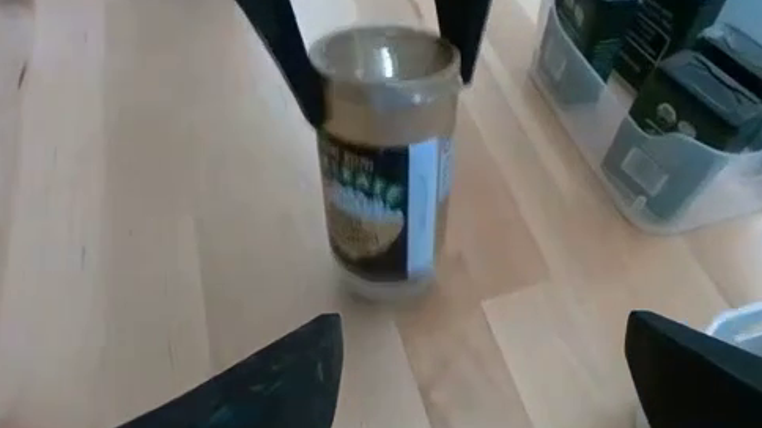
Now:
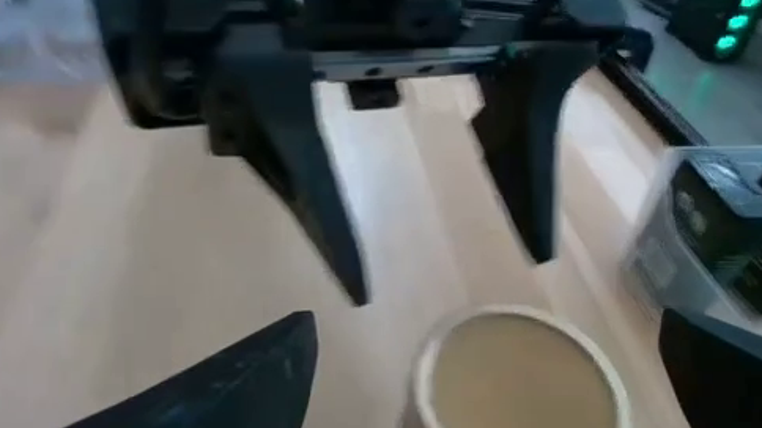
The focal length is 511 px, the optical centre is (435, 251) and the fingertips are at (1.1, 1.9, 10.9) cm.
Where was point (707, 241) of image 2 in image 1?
[585, 31]
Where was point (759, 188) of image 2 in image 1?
out of view
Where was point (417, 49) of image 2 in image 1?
out of view
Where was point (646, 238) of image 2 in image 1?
[546, 41]
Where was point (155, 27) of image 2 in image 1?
out of view
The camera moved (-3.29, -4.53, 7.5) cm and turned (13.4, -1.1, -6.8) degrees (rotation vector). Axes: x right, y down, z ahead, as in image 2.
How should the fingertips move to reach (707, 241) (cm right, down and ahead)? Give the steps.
Match in image 1: (585, 31)
Lens distortion: small
Corrected for the turn = (585, 31) rotated by (-13.4, 1.1, 6.8) degrees = (602, 179)
Parallax in x = 602 - 707 = -105 px
Pixels from centre = 602 - 435 = 167 px
Depth = (focal length * move right - pixels from centre * move ahead) / parallax = (511 * (-3.29) - 167 * 7.5) / (-105) = (-1681.19 - 1252.5) / (-105) = -2933.69 / (-105) = 27.9 cm
Right of the camera ≈ 15.0 cm
Down from the camera ≈ -0.6 cm
From the fingertips = (right, down, depth) - fingertips = (15.0, -0.6, 27.9) - (1.1, 1.9, 10.9) = (13.9, -2.5, 17.0) cm
Between the fingers? no
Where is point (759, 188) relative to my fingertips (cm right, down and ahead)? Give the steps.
Match in image 1: out of view, so can't triangulate
Estimated depth ≈ 27.9 cm
Right of the camera ≈ 17.9 cm
Down from the camera ≈ -3.5 cm
From the fingertips = (right, down, depth) - fingertips = (17.9, -3.5, 27.9) - (1.1, 1.9, 10.9) = (16.8, -5.4, 17.0) cm
Between the fingers? no
